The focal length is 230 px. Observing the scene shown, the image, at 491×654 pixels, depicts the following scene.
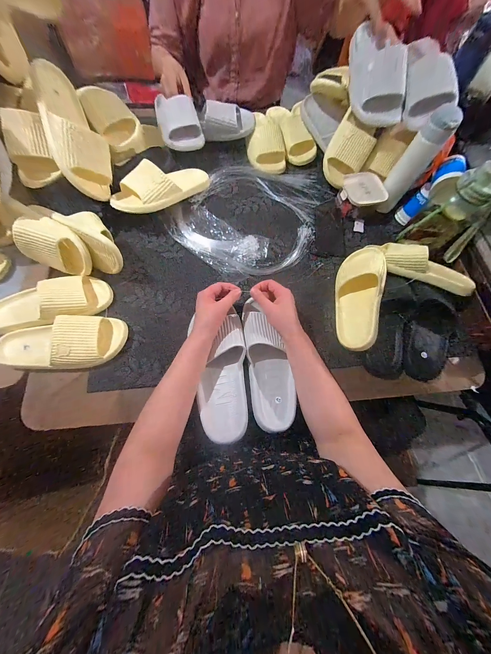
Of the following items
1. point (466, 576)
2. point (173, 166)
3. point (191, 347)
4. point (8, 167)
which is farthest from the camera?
point (173, 166)

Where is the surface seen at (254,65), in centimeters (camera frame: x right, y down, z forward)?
(3.1, -87.7, 76.1)

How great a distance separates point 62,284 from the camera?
47.6cm

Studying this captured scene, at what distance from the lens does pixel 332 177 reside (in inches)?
24.70

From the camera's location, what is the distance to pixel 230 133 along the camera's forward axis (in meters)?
0.661

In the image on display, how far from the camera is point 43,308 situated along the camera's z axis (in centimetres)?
42.9

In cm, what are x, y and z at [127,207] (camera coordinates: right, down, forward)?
(-27.6, -28.0, 53.3)

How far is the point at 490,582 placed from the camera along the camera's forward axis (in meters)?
0.180

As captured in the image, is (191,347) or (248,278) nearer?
(191,347)

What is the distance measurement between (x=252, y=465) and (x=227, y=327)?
24.3 centimetres

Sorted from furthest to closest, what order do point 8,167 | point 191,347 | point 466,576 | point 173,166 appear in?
point 173,166 > point 8,167 > point 191,347 > point 466,576

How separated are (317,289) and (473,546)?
4.333ft

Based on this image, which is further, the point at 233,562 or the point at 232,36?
the point at 232,36

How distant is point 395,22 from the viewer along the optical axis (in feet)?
1.783

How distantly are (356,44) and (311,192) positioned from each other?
33.6 centimetres

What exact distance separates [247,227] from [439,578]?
653 mm

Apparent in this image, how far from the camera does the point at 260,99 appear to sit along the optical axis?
2.737 ft

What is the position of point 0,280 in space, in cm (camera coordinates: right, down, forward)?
(-55.6, -10.6, 51.6)

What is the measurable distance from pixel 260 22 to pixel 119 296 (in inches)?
37.07

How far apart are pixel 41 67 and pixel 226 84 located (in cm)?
58.3

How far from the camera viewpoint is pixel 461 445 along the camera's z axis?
1.031m

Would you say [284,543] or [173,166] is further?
[173,166]

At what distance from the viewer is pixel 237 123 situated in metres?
0.674
